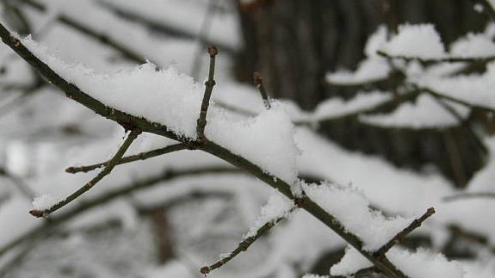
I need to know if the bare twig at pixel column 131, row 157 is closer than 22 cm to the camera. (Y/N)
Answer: N.
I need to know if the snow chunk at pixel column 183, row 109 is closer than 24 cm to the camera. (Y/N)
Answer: N.
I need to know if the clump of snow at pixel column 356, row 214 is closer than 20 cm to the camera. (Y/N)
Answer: N.
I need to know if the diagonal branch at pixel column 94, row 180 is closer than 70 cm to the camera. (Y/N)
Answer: Y.
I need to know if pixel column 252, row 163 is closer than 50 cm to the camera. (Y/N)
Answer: Y.
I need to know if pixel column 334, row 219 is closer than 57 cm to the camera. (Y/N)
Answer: Y.
